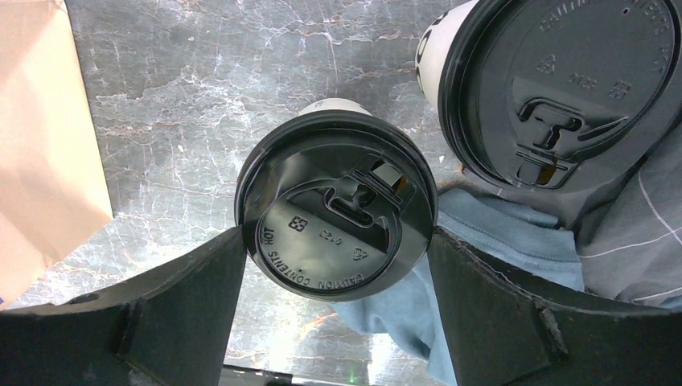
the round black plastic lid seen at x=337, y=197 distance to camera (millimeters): 136
